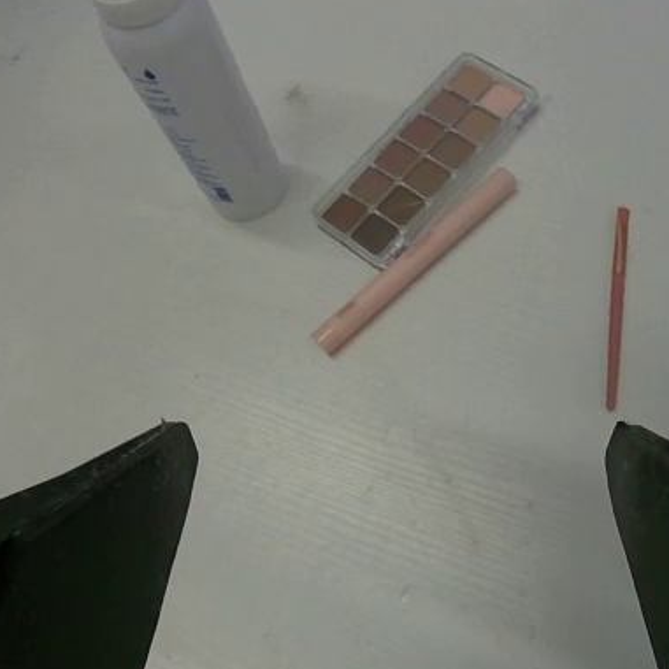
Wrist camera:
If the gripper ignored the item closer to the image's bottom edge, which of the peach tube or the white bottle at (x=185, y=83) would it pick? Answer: the white bottle
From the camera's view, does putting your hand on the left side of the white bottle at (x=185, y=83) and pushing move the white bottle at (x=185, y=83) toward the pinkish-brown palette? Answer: yes
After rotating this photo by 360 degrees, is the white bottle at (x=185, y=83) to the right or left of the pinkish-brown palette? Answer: left
